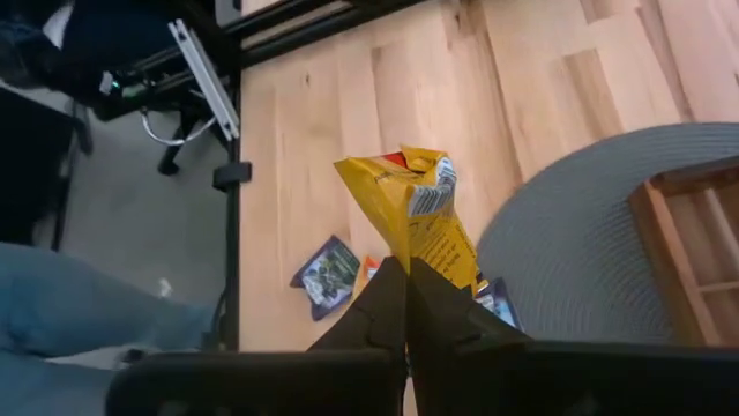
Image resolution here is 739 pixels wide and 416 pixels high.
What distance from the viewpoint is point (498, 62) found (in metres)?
0.400

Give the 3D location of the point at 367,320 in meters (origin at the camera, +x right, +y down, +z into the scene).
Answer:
(0.000, 0.020, 0.067)

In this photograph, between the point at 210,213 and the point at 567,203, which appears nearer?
the point at 567,203

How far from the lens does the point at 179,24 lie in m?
0.450

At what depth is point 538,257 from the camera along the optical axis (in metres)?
0.338

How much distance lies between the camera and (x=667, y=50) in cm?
34.3

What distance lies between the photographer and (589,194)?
335mm

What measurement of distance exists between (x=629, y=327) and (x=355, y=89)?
0.370 m

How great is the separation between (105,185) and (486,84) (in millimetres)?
2081

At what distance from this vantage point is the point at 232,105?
0.530 m

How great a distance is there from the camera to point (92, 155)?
199.1 cm

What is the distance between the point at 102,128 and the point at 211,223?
3.427 ft

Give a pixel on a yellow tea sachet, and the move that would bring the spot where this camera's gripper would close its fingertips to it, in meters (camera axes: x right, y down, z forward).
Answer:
[422, 225], offset (0.005, -0.014, -0.002)

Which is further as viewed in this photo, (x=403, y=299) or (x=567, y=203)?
(x=567, y=203)

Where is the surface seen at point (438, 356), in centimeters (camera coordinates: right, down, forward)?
(1.3, 2.7, 6.9)

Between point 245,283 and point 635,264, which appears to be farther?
point 245,283

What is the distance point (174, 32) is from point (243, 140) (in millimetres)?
149

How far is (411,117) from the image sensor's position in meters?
0.422
